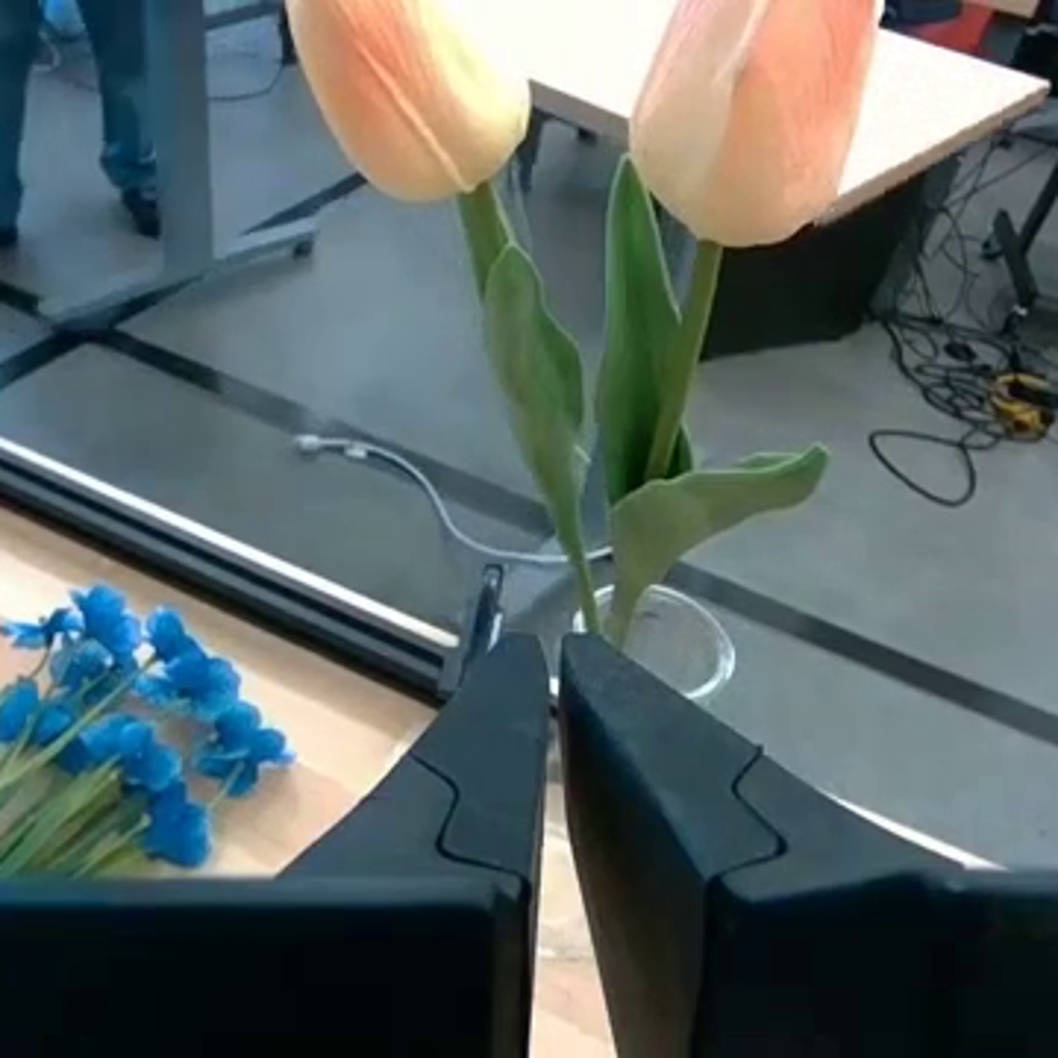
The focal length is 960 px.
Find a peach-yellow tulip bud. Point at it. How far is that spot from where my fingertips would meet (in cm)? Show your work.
Where the fingertips would meet: at (573, 682), depth: about 10.9 cm
Peach-yellow tulip bud: at (742, 127), depth: about 12.2 cm
Forward = object depth - fingertip depth = 12.2 - 10.9 = 1.3 cm
Right of the fingertips: about 2.3 cm
Down from the fingertips: about -6.8 cm
Total distance = sqrt(forward^2 + right^2 + down^2) = sqrt(1.3^2 + 2.3^2 + (-6.8)^2) = 7.3 cm
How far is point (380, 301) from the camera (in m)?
2.331
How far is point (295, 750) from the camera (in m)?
0.391
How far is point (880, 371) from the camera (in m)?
2.385
